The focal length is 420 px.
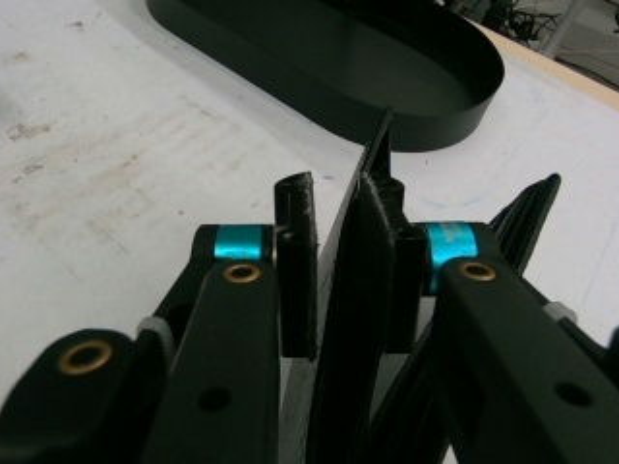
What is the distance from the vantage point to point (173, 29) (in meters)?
0.305

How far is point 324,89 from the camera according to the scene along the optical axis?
0.250 meters

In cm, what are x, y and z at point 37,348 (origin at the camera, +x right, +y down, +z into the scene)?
(-10.8, 4.7, 16.5)

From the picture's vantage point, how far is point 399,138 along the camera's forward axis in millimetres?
256

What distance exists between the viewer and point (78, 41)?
0.946ft

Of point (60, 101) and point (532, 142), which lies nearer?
point (60, 101)

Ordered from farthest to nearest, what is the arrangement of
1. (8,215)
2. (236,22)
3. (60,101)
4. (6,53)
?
(236,22), (6,53), (60,101), (8,215)

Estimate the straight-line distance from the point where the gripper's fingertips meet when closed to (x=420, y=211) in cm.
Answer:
13.8

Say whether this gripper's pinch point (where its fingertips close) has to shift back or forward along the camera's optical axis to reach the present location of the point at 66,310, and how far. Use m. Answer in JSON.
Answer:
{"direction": "forward", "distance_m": 0.063}

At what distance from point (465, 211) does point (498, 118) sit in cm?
10.1

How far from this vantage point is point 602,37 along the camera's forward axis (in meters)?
1.851

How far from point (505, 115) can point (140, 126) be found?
0.250 meters

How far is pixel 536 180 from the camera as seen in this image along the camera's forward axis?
26.7cm

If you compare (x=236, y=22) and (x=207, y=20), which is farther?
(x=236, y=22)

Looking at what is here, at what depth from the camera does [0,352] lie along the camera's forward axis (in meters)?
0.162

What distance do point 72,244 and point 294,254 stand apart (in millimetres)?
152

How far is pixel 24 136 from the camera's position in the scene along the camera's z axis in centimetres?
23.0

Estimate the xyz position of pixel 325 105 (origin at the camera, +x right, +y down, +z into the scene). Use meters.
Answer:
(0.010, -0.077, 0.257)

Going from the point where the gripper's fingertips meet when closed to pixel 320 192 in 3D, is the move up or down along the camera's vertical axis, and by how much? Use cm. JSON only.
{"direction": "up", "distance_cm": 2.9}

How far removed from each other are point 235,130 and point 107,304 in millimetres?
127

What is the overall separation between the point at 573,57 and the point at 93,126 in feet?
6.582

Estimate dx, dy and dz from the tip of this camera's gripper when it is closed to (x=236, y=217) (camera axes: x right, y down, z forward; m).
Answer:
(-0.044, -0.014, 0.105)

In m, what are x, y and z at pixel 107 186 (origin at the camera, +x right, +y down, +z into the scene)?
(-0.106, -0.024, 0.217)

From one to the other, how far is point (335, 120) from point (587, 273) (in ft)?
0.541

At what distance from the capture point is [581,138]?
302 millimetres

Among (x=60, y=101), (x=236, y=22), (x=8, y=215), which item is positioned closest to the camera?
(x=8, y=215)

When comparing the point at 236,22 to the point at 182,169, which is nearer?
the point at 182,169
